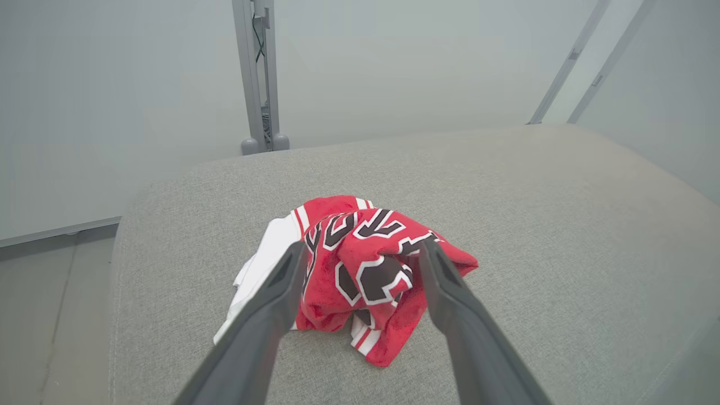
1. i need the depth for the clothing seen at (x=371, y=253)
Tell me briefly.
About 0.142m.
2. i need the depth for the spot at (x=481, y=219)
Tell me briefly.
About 0.361m.
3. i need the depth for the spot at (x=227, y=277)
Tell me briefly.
About 0.254m.
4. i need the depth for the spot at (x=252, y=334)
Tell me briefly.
About 0.068m.
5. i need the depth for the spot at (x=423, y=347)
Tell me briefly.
About 0.233m.
